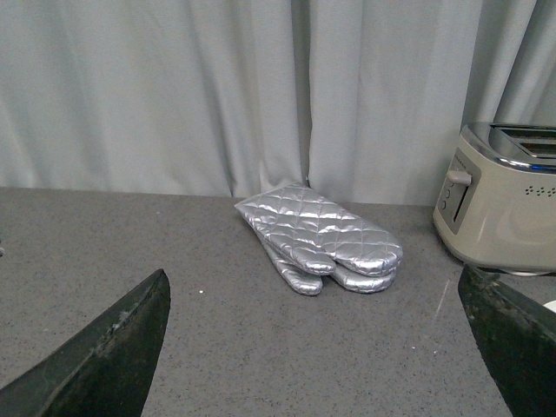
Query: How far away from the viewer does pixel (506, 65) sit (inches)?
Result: Around 21.0 in.
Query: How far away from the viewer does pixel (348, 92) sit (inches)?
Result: Around 22.1 in.
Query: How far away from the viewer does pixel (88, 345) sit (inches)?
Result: Around 2.7 in.
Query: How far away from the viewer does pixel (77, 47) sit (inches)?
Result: Around 22.1 in.
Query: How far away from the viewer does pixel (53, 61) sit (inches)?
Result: Around 22.7 in.
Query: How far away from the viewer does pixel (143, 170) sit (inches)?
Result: Around 27.1 in.
